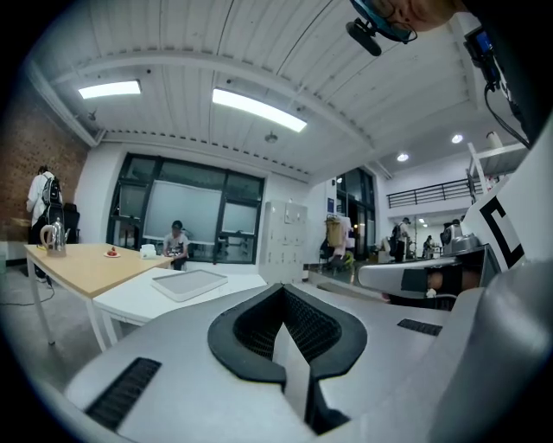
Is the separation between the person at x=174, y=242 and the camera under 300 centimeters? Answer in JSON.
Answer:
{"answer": true}
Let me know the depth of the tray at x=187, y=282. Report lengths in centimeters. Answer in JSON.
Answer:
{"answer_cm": 58.0}
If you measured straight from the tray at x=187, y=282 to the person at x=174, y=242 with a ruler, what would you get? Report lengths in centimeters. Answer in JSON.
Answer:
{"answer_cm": 187.2}
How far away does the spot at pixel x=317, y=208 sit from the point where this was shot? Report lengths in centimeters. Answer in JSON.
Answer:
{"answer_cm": 355.9}
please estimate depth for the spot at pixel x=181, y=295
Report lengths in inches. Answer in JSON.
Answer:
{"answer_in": 16.2}
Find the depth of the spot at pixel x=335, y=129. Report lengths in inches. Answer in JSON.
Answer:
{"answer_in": 70.2}
